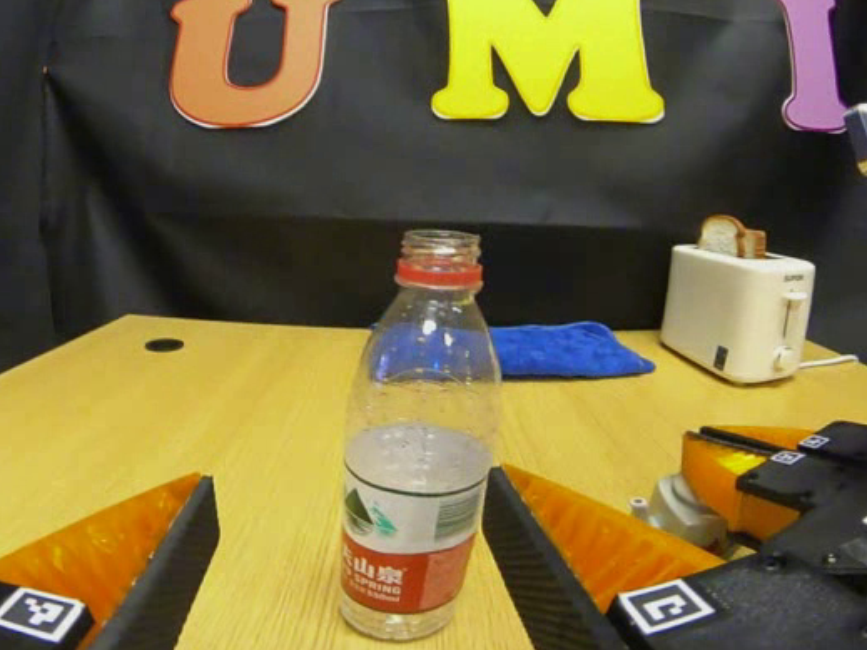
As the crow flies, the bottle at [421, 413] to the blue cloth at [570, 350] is 50.0 centimeters.
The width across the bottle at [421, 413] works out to 5.4 centimeters.
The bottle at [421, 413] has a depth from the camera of 17.0 centimeters.
